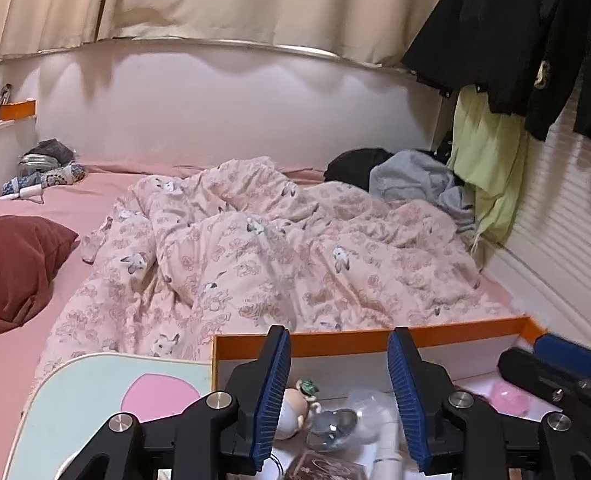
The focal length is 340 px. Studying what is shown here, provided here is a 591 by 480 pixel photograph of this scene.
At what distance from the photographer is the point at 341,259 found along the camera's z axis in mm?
735

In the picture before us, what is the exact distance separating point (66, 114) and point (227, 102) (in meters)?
0.756

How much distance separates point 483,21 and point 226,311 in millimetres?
983

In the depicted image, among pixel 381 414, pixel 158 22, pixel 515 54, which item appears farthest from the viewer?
pixel 158 22

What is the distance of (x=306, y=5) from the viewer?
1065 millimetres

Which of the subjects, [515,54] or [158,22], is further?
[158,22]

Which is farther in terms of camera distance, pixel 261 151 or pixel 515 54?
pixel 261 151

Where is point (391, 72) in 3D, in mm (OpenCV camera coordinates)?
(387, -717, 1254)

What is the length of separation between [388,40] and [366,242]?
35.66 inches

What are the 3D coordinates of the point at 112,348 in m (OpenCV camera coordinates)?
(-0.308, 0.172, 0.473)

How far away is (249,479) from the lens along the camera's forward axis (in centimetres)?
15.6

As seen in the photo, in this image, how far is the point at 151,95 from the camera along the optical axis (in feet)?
3.937

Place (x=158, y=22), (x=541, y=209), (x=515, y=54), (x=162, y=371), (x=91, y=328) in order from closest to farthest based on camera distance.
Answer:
(x=162, y=371), (x=91, y=328), (x=515, y=54), (x=541, y=209), (x=158, y=22)

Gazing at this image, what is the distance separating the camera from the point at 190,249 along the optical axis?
641 mm

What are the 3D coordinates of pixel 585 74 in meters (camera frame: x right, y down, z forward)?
(0.660, -0.408, 0.488)

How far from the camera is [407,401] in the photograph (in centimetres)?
8.2

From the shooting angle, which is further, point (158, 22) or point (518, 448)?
point (158, 22)

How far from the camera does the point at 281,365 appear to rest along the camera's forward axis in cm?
10.2

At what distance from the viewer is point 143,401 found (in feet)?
0.655

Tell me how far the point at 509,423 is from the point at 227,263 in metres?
0.506

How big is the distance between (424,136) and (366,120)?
290 mm

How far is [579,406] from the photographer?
8.2 cm

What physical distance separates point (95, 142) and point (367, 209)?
1190 millimetres
